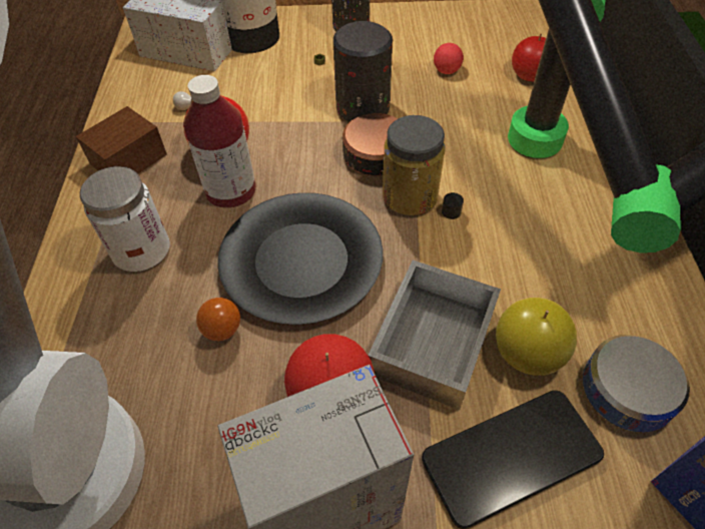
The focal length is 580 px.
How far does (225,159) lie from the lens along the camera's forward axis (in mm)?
638

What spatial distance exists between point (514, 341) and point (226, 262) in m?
0.31

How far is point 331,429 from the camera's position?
361 mm

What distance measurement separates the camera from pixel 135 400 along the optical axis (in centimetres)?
55.3

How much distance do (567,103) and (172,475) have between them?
2.211ft

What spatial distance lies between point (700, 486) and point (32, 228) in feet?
5.90

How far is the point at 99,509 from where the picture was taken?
46.2 centimetres

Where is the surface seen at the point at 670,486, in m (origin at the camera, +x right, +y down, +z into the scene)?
(0.261, 0.182, 0.479)

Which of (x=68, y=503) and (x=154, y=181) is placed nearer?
(x=68, y=503)

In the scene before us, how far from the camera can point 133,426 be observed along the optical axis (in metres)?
0.51

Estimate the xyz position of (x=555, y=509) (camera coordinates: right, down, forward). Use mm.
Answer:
(170, 205, 489)

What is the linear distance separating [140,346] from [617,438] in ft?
1.51

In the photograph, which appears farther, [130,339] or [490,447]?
[130,339]

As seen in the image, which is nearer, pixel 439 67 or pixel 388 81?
pixel 388 81

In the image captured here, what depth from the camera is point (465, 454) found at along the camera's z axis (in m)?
0.51

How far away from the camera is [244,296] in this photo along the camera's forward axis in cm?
60.6

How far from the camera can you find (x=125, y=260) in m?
0.62
